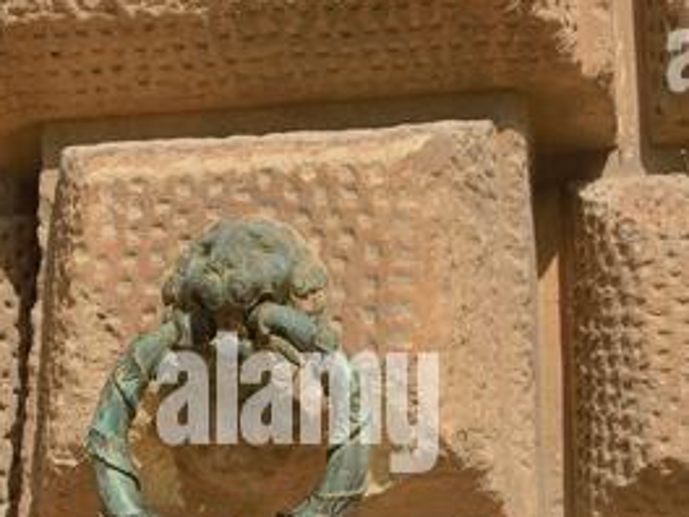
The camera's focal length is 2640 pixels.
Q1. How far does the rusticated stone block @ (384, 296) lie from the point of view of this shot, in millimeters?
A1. 3213

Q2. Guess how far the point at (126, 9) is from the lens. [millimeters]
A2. 3367

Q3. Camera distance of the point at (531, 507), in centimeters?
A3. 326

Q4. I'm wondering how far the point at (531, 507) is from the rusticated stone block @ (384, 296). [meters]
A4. 0.32

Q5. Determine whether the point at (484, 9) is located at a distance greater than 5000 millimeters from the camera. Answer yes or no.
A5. No

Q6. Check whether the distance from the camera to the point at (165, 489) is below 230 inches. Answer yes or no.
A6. Yes

